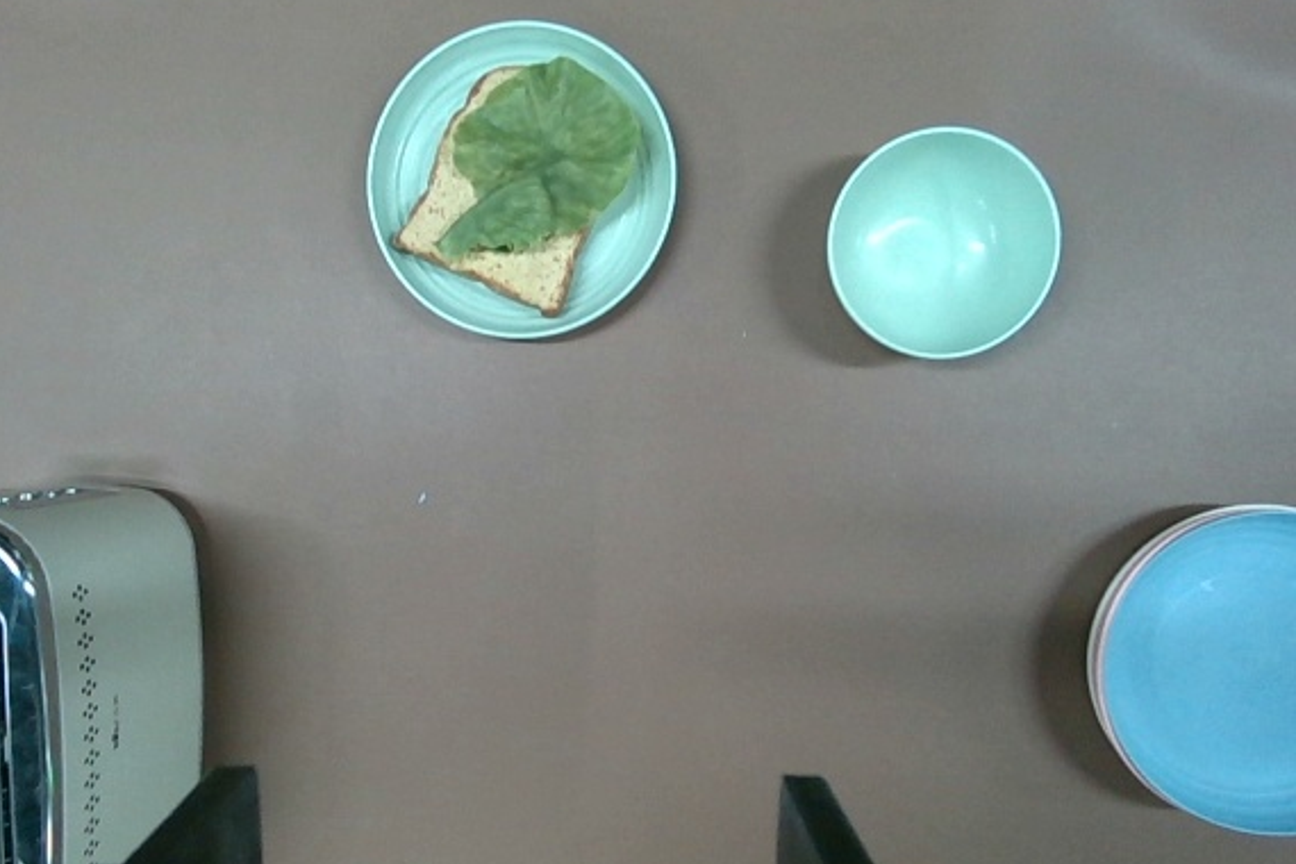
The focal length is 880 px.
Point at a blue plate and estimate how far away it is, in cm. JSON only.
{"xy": [630, 230], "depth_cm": 56.9}
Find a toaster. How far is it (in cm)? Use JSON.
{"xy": [30, 617], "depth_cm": 44.7}
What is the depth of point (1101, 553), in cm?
57.2
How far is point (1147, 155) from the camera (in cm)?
55.0
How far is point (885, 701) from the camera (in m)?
0.590
